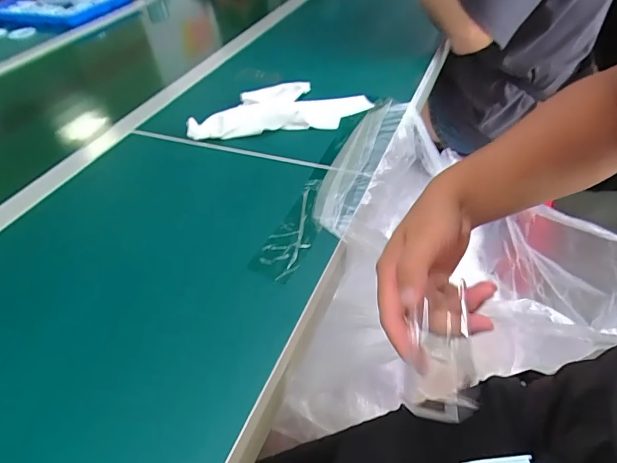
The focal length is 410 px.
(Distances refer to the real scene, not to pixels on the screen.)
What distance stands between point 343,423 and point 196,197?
41.9cm

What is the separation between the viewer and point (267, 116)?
0.532 metres

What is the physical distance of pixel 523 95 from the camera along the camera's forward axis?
81.9 cm

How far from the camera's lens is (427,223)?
313 mm

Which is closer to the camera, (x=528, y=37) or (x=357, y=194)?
(x=357, y=194)

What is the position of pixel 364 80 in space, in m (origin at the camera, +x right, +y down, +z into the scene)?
(0.163, -0.439, 1.178)

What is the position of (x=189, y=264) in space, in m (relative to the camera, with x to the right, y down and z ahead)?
(-0.163, 0.045, 0.556)

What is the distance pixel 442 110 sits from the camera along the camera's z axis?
2.885ft

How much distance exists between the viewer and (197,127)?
533 mm

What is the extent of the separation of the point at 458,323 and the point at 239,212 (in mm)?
314

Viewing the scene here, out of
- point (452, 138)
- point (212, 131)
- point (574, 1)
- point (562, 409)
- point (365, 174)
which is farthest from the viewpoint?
point (452, 138)

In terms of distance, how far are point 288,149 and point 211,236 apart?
6.17 inches

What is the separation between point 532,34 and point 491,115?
156 millimetres

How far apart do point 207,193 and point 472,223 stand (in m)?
0.331

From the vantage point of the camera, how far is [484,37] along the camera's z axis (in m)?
0.625

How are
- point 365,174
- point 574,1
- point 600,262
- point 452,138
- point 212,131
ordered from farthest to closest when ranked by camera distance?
point 452,138, point 574,1, point 600,262, point 212,131, point 365,174

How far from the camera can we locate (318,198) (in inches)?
16.85

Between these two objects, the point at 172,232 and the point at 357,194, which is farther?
the point at 172,232

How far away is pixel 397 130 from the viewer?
505 millimetres

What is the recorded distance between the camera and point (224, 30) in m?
2.374

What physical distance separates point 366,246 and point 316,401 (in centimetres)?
35.2

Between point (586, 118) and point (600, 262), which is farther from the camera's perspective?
point (600, 262)

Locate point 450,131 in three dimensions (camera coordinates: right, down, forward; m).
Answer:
(0.325, -0.228, 0.925)
